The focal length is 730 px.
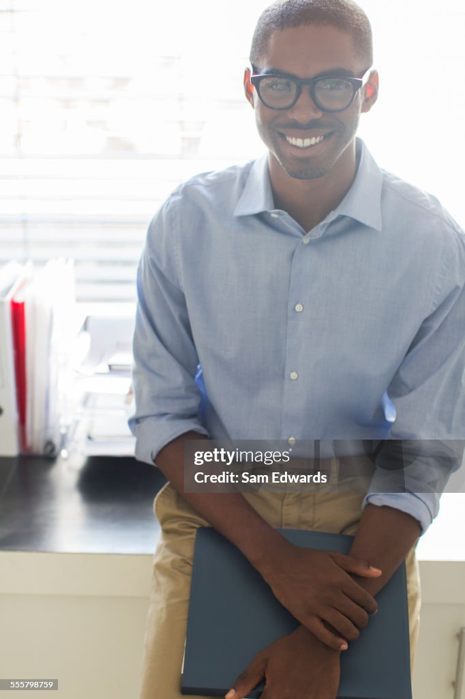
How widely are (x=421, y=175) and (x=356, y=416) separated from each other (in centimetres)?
69

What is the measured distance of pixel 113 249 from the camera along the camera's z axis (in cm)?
171

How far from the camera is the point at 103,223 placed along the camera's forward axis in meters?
1.70

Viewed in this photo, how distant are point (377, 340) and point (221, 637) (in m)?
0.49

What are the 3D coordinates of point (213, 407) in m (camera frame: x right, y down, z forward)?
(-0.03, 0.10, 1.22)

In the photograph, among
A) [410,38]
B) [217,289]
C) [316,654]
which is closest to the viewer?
[316,654]

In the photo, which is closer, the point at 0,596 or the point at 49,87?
the point at 0,596

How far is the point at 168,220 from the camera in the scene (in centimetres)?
117

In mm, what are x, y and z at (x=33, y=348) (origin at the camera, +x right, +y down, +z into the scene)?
(-409, -2, 1507)

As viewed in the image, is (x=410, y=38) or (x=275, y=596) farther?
(x=410, y=38)

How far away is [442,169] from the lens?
162 centimetres

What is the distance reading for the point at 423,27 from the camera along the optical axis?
60.3 inches

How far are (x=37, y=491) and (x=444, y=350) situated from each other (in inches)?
32.7

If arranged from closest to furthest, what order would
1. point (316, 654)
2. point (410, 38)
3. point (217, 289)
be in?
1. point (316, 654)
2. point (217, 289)
3. point (410, 38)

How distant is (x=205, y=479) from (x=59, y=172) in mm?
863

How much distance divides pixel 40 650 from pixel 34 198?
964mm

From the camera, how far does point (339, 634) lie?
39.5 inches

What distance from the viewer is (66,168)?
5.45ft

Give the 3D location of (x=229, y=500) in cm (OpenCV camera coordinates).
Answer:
(0, 23, 113)

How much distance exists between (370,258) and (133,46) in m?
0.80

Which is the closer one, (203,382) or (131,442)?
(203,382)

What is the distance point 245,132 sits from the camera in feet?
5.31

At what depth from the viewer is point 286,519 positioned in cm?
120
